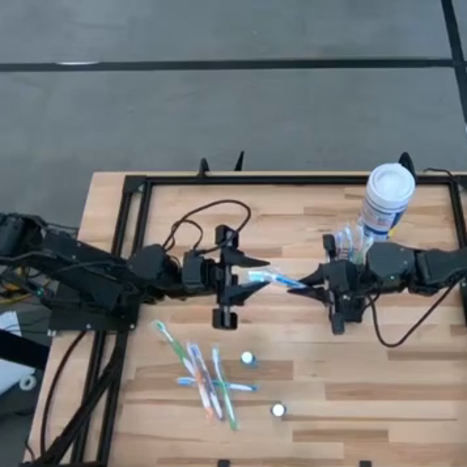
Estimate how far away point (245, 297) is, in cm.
73.5
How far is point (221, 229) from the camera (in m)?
0.73
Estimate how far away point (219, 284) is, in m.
0.74
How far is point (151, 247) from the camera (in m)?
0.70
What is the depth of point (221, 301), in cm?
70.8
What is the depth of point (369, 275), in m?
0.74
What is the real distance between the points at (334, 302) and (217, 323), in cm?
20.9
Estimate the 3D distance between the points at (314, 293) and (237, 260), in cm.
15.5
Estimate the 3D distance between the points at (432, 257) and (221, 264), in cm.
37.1
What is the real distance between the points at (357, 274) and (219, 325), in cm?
25.8
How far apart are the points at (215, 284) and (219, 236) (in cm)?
8.4
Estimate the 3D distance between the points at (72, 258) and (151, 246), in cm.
13.1
